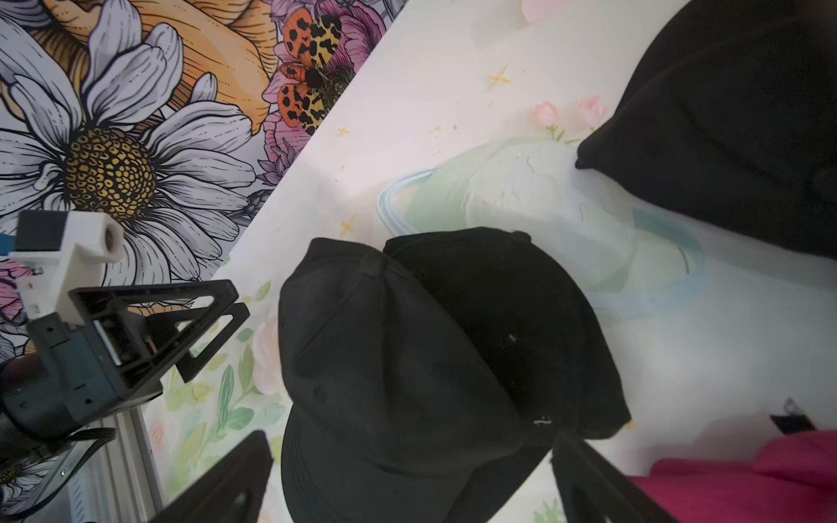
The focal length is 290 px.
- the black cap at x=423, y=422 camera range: 156 millimeters
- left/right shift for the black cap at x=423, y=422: 6 millimeters right
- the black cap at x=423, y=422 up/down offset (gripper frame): 48 millimeters down
